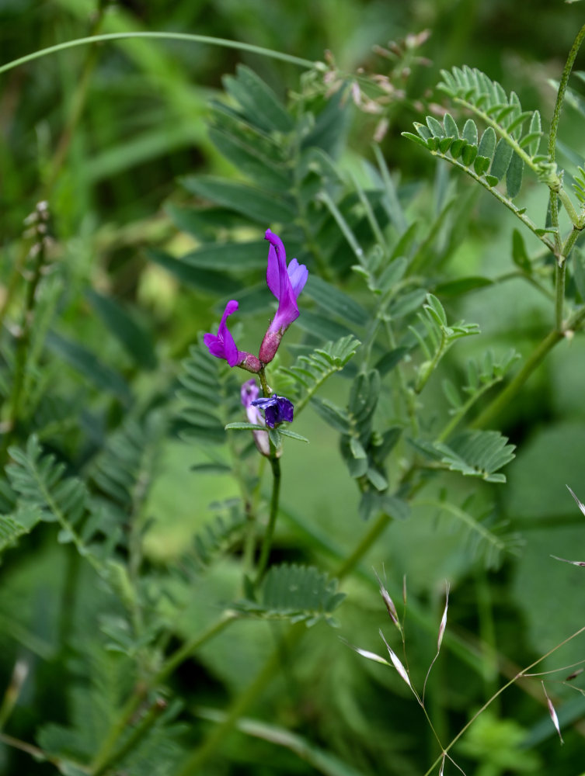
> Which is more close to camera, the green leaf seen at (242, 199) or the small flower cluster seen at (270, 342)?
the small flower cluster
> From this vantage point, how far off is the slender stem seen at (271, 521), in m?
roughly 0.199 m
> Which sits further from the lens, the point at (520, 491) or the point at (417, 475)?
the point at (520, 491)
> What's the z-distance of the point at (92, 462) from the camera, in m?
roughly 0.281 m
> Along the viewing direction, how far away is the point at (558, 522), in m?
roughly 0.312 m
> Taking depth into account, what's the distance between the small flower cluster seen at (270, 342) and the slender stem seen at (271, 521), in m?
roughly 0.034 m
